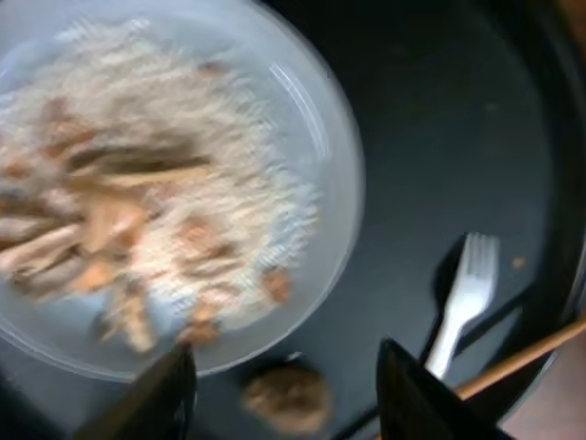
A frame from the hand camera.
Query: From where this photo was taken, how far away is pixel column 556, row 346?
Result: Maybe 244 millimetres.
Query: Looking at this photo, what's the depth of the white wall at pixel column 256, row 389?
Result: I can't find the white wall in this picture.
Query: How much distance separates the camera from the plate at pixel column 327, row 122?
Result: Roughly 185 millimetres.
